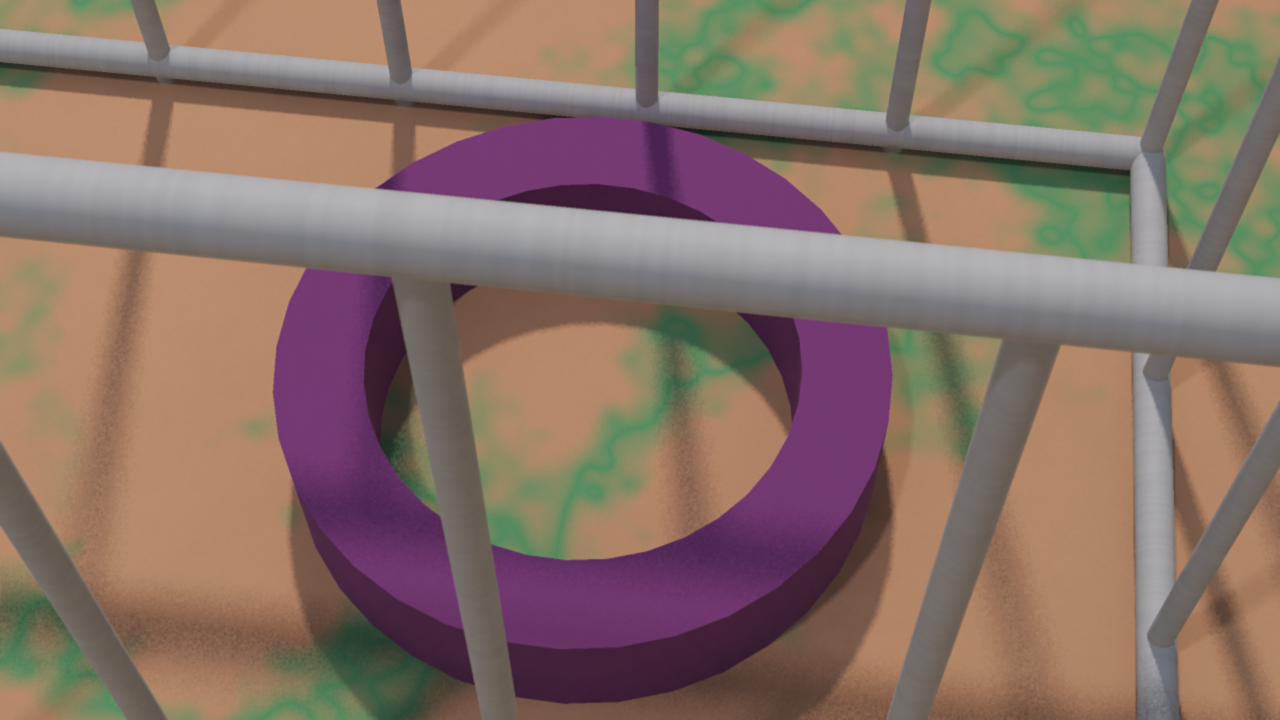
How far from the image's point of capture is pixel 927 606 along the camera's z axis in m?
0.197

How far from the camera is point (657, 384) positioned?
1.170ft

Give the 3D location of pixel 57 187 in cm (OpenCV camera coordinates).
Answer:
(-4.6, -1.4, 15.0)

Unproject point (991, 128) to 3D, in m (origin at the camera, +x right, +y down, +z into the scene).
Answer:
(0.069, -0.046, 0.378)

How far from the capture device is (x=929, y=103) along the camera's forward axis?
0.391 metres

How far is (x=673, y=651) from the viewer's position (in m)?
0.310

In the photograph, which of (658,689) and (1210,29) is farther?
(1210,29)

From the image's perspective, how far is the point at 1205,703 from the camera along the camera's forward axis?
32.4cm

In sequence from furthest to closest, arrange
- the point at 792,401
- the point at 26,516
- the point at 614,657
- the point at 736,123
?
the point at 736,123
the point at 792,401
the point at 614,657
the point at 26,516

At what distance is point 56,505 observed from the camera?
34.4 cm

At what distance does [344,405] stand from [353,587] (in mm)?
31

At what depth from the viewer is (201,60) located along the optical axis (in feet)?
1.271

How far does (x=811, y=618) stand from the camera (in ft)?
1.090

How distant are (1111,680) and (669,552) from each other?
0.080m

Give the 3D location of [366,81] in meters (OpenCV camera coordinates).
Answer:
(-0.055, -0.056, 0.385)

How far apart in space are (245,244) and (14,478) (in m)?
0.064

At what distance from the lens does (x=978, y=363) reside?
359mm

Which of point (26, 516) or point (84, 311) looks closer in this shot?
point (26, 516)

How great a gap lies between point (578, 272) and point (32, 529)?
0.089 meters

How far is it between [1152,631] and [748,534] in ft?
0.230

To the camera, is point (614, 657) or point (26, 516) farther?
point (614, 657)

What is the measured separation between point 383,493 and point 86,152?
0.115m

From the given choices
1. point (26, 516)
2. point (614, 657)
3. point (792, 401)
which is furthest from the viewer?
point (792, 401)
